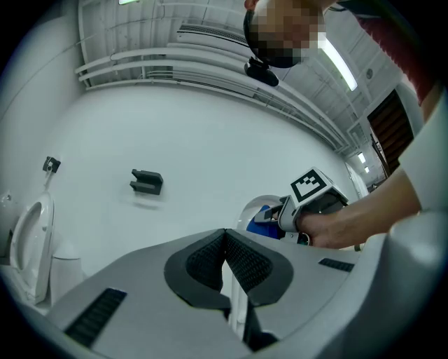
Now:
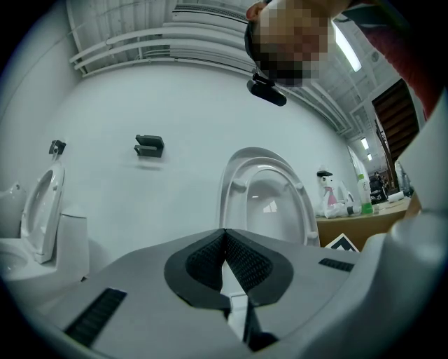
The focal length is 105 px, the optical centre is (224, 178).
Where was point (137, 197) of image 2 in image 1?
[133, 238]
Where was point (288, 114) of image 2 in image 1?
[287, 138]
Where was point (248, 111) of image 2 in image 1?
[250, 139]
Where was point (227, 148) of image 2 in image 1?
[230, 184]
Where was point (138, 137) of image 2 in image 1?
[134, 171]
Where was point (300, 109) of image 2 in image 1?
[299, 131]
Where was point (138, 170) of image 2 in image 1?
[133, 208]
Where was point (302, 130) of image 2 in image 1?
[303, 154]
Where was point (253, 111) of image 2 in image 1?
[254, 140]
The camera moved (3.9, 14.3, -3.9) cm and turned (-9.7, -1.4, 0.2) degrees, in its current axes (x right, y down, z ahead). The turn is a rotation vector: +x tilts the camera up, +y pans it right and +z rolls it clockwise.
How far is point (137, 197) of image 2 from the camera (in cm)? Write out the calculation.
In image 1: (133, 238)
Lens distortion: too large to triangulate
Estimated depth ≈ 53.1 cm
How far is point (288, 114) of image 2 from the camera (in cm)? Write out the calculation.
In image 1: (287, 138)
Lens distortion: too large to triangulate
Estimated depth ≈ 128.3 cm
